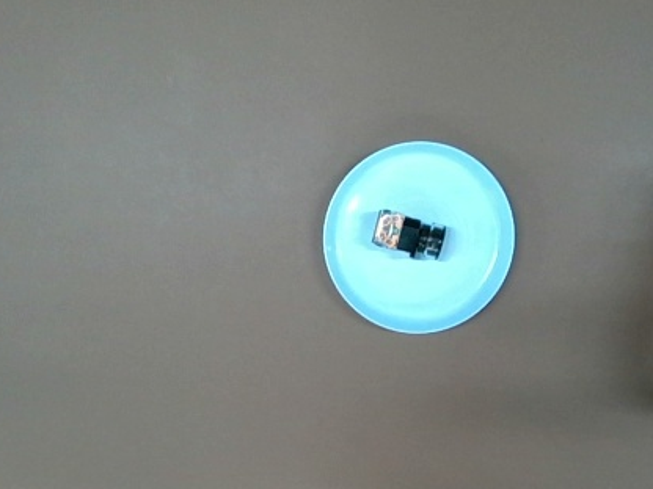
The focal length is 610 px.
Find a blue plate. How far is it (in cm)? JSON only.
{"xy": [426, 181], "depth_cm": 59.6}
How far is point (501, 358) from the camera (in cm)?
62.7
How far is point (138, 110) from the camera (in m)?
0.606
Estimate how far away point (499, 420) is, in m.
0.637
